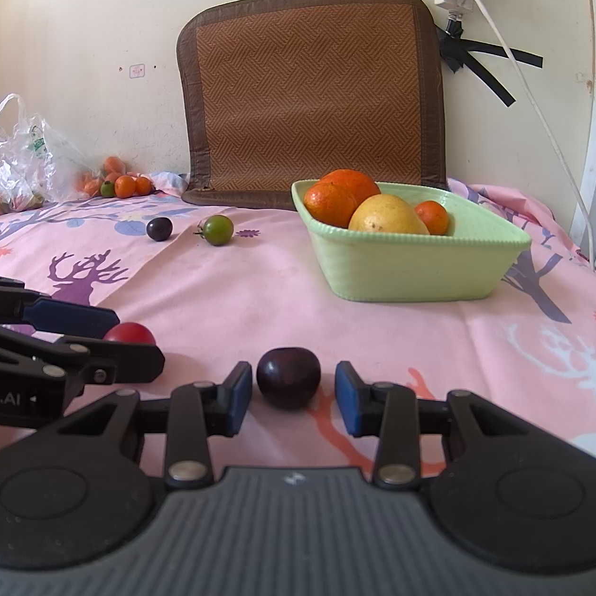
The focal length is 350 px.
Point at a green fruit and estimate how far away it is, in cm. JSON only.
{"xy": [216, 228], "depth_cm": 31.3}
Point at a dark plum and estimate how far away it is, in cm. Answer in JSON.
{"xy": [287, 372], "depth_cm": 14.8}
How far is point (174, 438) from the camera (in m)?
0.066
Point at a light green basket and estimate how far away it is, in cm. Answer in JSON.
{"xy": [461, 265], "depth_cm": 21.4}
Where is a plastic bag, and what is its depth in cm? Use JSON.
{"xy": [26, 168], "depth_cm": 47.3}
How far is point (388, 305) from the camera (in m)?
0.232
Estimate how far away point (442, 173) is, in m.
0.452
